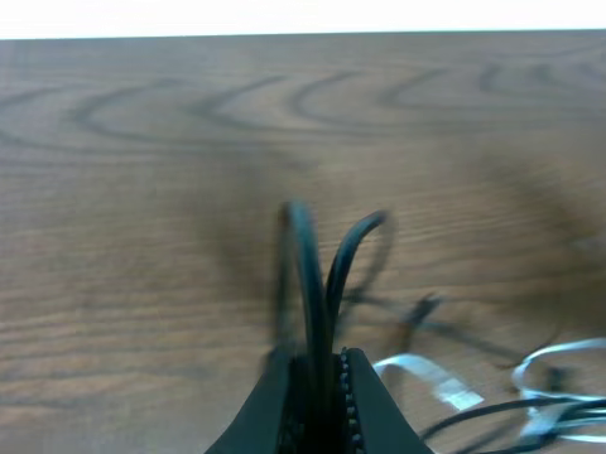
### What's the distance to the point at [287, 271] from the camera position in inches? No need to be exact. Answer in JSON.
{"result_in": 14}

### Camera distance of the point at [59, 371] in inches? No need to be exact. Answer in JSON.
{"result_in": 12}

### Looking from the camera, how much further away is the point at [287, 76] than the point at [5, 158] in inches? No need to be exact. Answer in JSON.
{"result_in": 3}

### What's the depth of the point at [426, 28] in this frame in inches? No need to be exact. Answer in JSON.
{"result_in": 20}

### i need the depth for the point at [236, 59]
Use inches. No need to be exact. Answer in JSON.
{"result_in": 17}

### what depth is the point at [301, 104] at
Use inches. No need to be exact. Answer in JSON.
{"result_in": 17}

